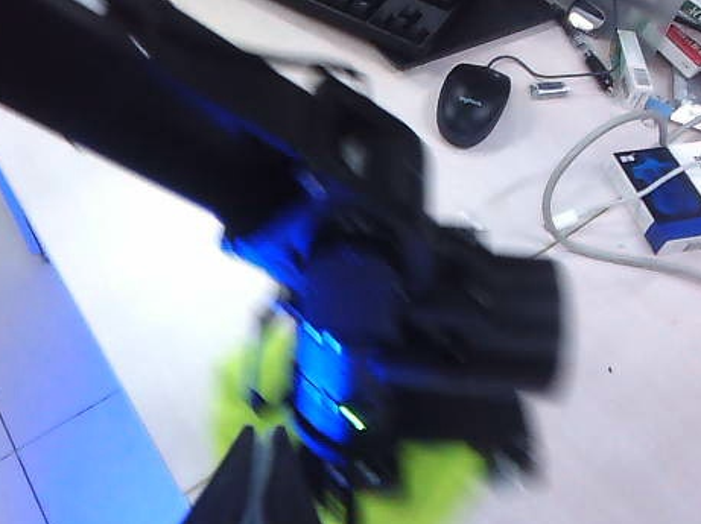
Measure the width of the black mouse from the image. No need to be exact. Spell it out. Six centimetres.
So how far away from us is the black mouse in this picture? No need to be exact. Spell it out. Sixty-four centimetres.
